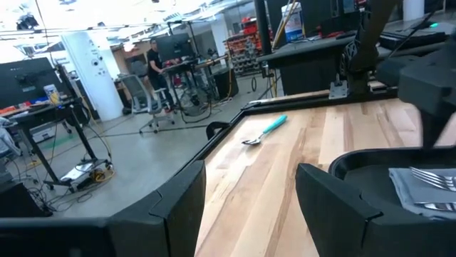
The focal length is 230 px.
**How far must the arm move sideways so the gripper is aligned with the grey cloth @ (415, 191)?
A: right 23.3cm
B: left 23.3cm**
A: right 23.3cm

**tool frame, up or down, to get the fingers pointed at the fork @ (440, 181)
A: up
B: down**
B: down

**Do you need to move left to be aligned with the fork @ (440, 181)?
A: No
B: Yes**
A: No

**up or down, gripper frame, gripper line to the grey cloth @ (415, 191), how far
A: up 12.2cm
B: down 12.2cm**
B: down 12.2cm

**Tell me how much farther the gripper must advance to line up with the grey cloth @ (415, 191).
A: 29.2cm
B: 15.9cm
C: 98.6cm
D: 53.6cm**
B: 15.9cm

